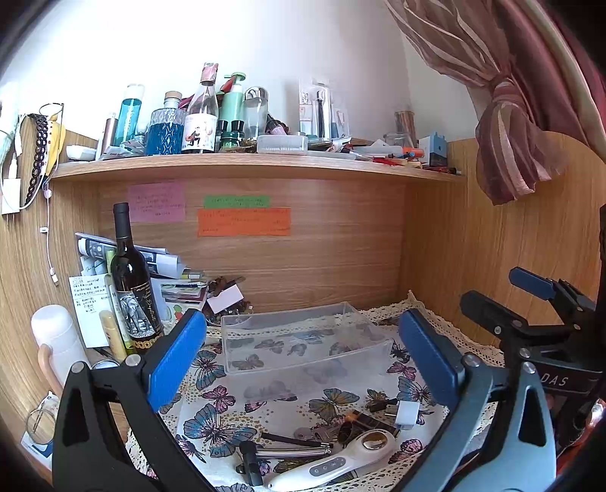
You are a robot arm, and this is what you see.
I need to know if the spot at pixel (226, 233) is closer than 28 centimeters to the camera. Answer: no
What depth does the camera see the spot at pixel (166, 161) at? Measure in cm. No need to be exact. Just the number. Answer: 25
Depth estimate for the spot at pixel (419, 244), please. Measure in cm. No need to be exact. Just the number. Answer: 54
